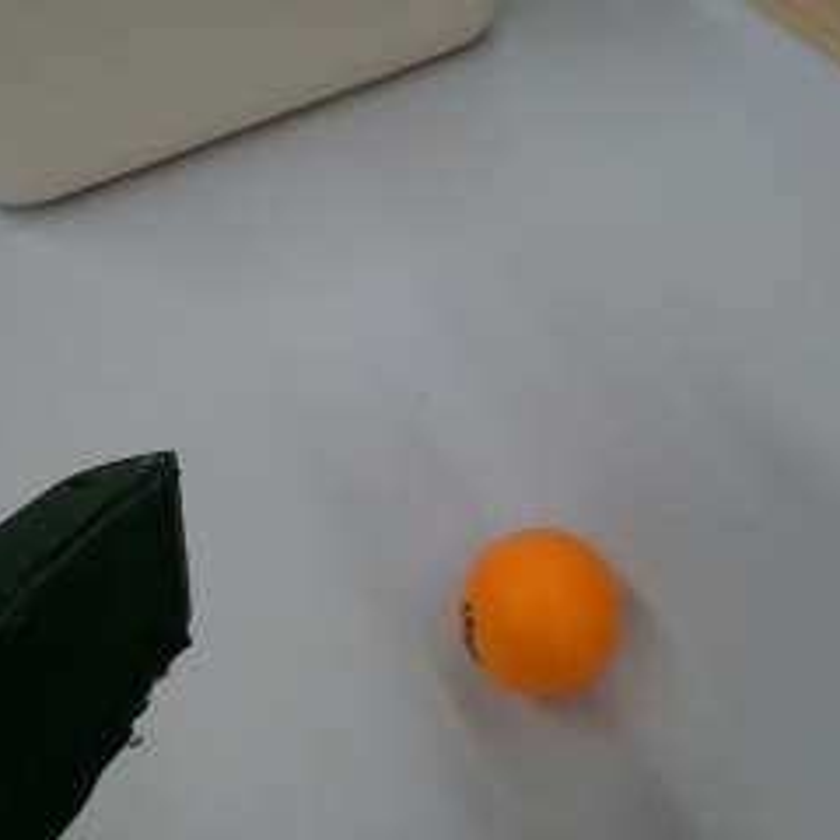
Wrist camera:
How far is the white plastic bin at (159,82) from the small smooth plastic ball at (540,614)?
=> approx 9.2 in
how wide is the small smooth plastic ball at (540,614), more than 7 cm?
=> no
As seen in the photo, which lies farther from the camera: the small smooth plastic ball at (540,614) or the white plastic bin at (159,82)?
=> The white plastic bin is further.
